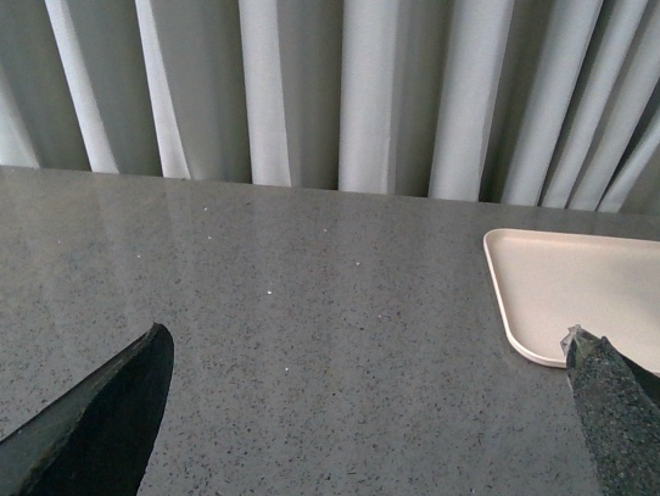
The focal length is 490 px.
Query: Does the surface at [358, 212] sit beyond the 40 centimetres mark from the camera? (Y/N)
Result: Y
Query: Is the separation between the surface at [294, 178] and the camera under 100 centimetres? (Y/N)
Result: Y
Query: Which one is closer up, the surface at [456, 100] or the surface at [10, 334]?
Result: the surface at [10, 334]
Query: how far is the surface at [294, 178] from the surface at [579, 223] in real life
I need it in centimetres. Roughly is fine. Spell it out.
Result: thirty-nine centimetres
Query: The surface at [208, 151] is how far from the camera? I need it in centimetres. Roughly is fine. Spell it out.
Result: seventy-one centimetres
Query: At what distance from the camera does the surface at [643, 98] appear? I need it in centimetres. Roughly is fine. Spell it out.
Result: fifty-nine centimetres
